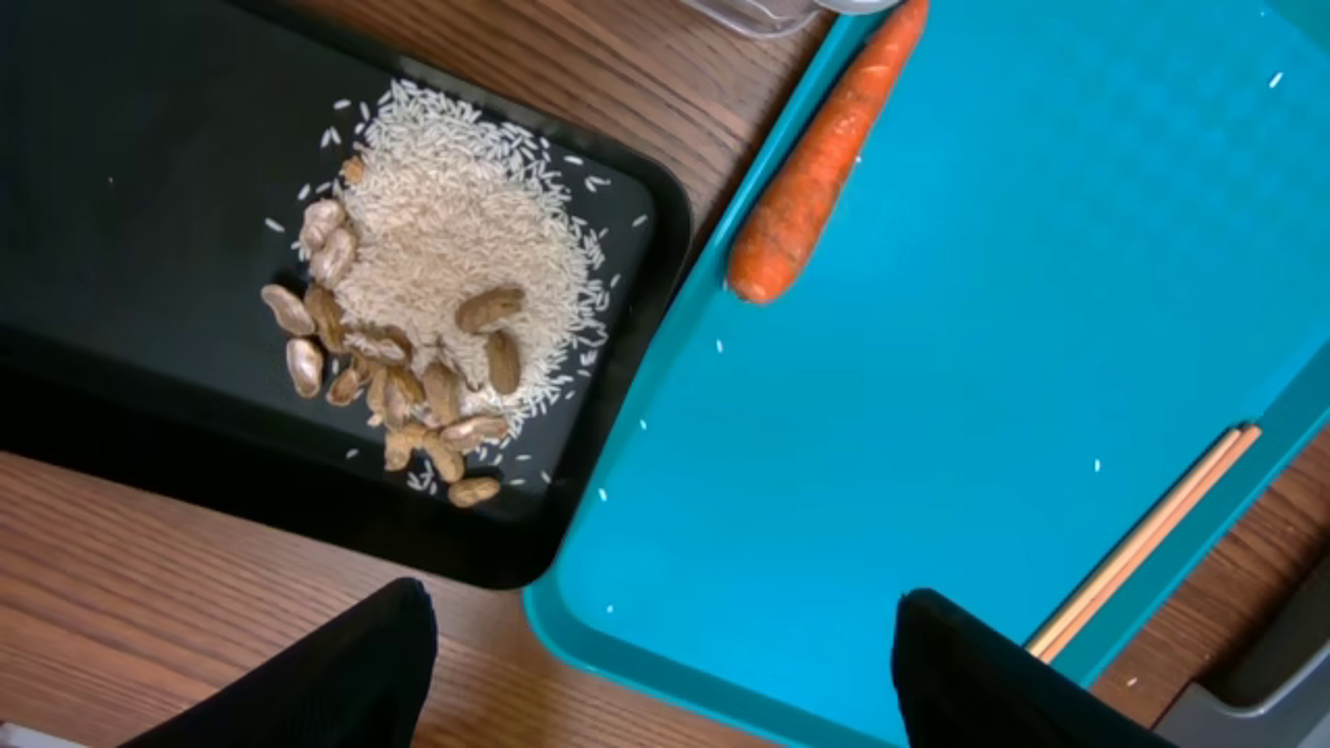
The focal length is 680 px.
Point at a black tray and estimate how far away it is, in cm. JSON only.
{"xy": [169, 94], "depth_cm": 24.4}
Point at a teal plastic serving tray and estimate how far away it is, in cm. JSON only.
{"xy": [925, 426], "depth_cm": 31.6}
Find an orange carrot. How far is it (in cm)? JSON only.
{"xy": [786, 219], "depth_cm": 25.6}
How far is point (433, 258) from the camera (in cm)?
26.7
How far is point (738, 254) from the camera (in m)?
0.262
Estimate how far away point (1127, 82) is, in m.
0.271
